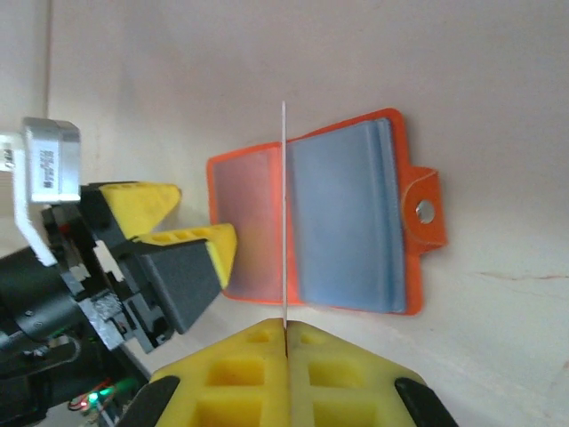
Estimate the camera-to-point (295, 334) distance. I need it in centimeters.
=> About 8.2 cm
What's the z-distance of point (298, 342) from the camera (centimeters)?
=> About 7.9 cm
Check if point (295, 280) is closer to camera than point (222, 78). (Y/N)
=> Y
